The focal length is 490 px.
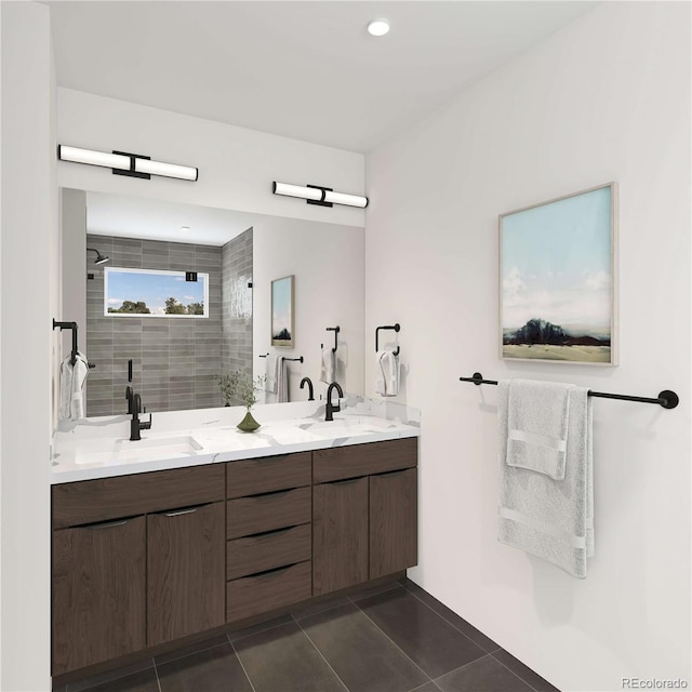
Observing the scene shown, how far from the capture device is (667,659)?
1.54 metres

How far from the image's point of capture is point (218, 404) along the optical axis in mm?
2693

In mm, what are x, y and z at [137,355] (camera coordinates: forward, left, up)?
(2494, 1054, -47)

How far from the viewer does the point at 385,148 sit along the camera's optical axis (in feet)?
9.48

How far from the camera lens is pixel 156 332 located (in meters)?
2.55

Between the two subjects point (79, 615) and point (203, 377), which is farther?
point (203, 377)

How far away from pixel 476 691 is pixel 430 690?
172 mm

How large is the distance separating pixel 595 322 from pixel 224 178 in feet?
6.51

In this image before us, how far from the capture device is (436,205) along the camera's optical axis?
98.7 inches

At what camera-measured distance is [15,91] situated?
167cm

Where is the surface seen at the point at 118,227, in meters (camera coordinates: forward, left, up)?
(2.44, 1.13, 0.59)

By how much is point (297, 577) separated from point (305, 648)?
0.95 ft

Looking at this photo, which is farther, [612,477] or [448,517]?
[448,517]

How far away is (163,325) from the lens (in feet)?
8.46

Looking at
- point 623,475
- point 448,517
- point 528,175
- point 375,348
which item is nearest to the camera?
point 623,475

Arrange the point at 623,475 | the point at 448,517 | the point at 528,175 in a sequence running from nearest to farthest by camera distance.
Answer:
the point at 623,475 → the point at 528,175 → the point at 448,517

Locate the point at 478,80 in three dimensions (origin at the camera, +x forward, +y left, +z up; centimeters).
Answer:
(223, -60, 120)

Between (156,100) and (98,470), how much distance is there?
5.74ft

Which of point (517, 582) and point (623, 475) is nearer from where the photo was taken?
point (623, 475)

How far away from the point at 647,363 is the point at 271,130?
2.20 metres

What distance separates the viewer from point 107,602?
1.92 metres

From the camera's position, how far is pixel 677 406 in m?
1.50

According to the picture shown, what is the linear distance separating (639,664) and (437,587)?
1055 mm
